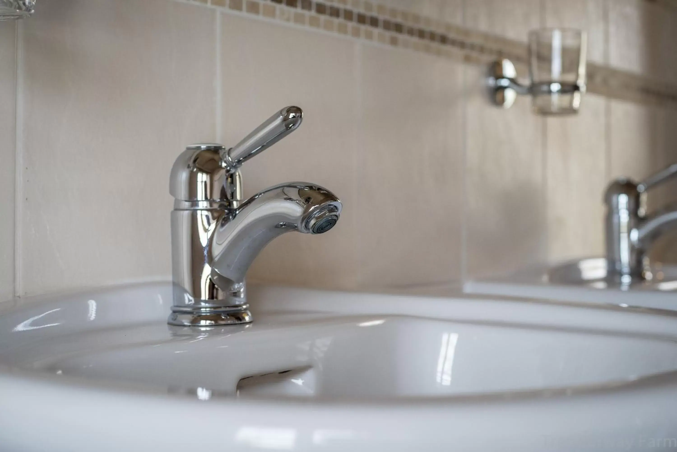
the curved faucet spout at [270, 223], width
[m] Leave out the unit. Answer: 0.030
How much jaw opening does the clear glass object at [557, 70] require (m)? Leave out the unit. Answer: 0.057
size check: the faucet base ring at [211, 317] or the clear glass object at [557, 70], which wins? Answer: clear glass object
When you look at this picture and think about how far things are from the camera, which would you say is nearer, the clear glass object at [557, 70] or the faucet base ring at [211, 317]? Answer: faucet base ring
